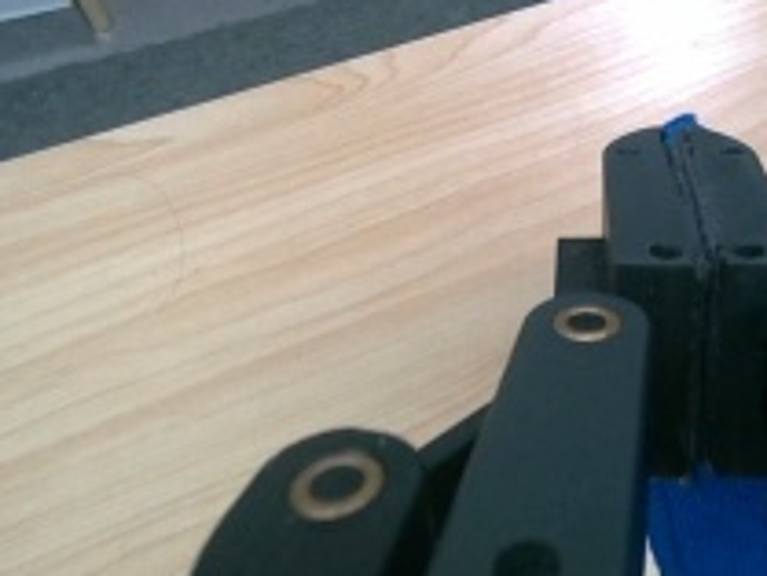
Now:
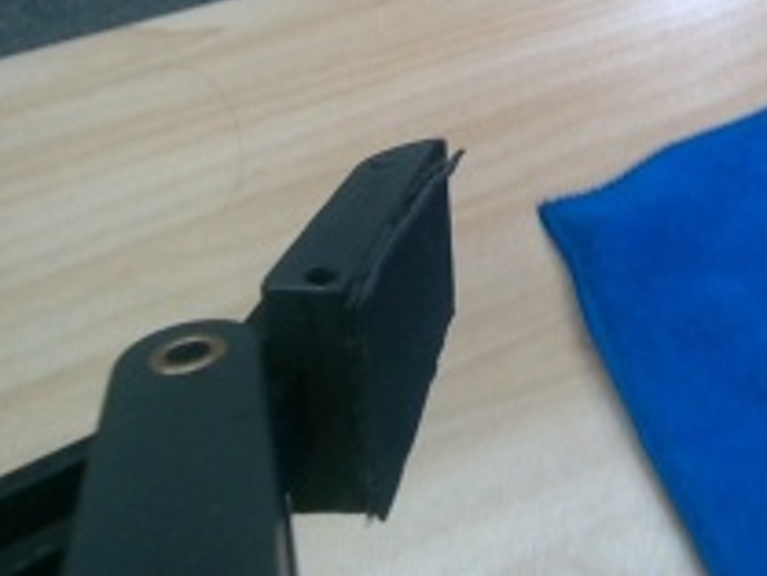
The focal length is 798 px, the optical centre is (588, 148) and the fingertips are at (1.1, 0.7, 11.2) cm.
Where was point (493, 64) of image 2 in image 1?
[419, 163]
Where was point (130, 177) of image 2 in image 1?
[76, 280]
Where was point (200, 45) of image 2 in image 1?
[148, 154]
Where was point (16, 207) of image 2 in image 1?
out of view
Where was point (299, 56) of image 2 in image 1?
[240, 162]
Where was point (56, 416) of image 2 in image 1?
out of view
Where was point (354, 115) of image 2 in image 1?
[289, 215]
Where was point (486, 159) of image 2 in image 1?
[409, 251]
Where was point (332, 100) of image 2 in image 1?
[269, 202]
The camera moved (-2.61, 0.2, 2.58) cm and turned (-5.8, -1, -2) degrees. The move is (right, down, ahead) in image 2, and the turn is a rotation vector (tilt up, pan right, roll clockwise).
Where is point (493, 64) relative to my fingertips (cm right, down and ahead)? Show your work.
Match in image 1: (419, 163)
Lens distortion: small
Corrected for the turn = (419, 163) rotated by (5.8, 1, 2) degrees = (434, 76)
Parallax in x = 434 - 493 = -59 px
Pixels from centre = 434 - 588 = -154 px
Depth = (focal length * move right - pixels from centre * move ahead) / parallax = (798 * (-2.61) - (-154) * 2.58) / (-59) = (-2082.78 - (-397.32)) / (-59) = -1685.46 / (-59) = 28.6 cm
Right of the camera = (x - centre x) * depth / focal length = (493 - 588) * 28.6 / 798 = -3.4 cm
Down from the camera = (y - centre y) * depth / focal length = (64 - 148) * 28.6 / 798 = -3.0 cm
Offset = (right, down, depth) - fingertips = (-3.4, -3.0, 28.6) - (1.1, 0.7, 11.2) = (-4.5, -3.7, 17.4) cm
Between the fingers? no
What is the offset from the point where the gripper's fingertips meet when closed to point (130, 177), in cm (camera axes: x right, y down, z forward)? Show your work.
Match in image 1: (76, 280)
Lens distortion: small
Corrected for the turn = (76, 280) rotated by (5.8, 1, 2) degrees = (98, 180)
Parallax in x = 98 - 130 = -32 px
Pixels from centre = 98 - 588 = -490 px
Depth = (focal length * move right - pixels from centre * move ahead) / parallax = (798 * (-2.61) - (-490) * 2.58) / (-32) = (-2082.78 - (-1264.2)) / (-32) = -818.58 / (-32) = 25.6 cm
Right of the camera = (x - centre x) * depth / focal length = (130 - 588) * 25.6 / 798 = -14.7 cm
Down from the camera = (y - centre y) * depth / focal length = (177 - 148) * 25.6 / 798 = 0.9 cm
Offset = (right, down, depth) - fingertips = (-14.7, 0.9, 25.6) - (1.1, 0.7, 11.2) = (-15.8, 0.2, 14.4) cm
Between the fingers? no
